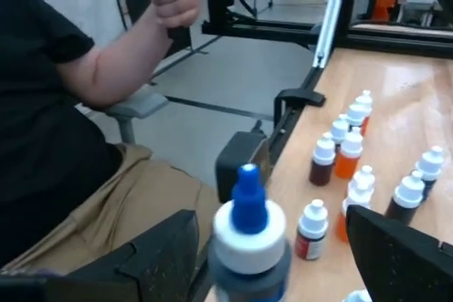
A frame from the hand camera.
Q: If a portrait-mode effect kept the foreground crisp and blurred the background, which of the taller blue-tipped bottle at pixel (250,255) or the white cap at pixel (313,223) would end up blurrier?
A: the white cap
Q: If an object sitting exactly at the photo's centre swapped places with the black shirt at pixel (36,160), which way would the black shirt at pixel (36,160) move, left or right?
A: right
